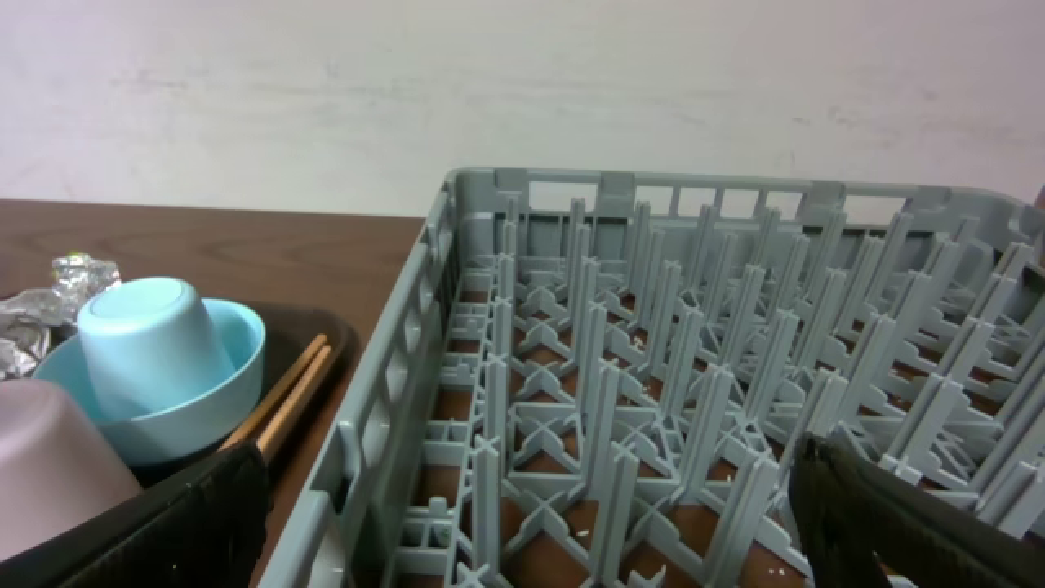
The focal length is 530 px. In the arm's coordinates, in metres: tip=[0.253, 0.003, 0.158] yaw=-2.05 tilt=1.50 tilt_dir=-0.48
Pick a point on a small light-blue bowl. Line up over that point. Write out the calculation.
Small light-blue bowl: at (154, 438)
Spot straight below the gripper: below the picture
Offset right in the picture ≈ -0.194 m
Offset up in the picture ≈ 0.141 m
Picture right, in the arm's axes = (cos(yaw), sin(yaw)) = (cos(-2.05), sin(-2.05)) = (-0.461, -0.887)
Picture up, in the arm's axes = (-sin(yaw), cos(yaw)) = (0.887, -0.461)
Move = offset right × picture right + offset up × picture up = -0.194 × (-0.461, -0.887) + 0.141 × (0.887, -0.461) = (0.215, 0.107) m
Target = tip + move = (0.253, 0.003) + (0.215, 0.107) = (0.468, 0.110) m
Length of the move = √(0.215² + 0.107²) = 0.240 m
Lined up before the move (within 0.02 m)? 0.240 ≥ 0.02, so no
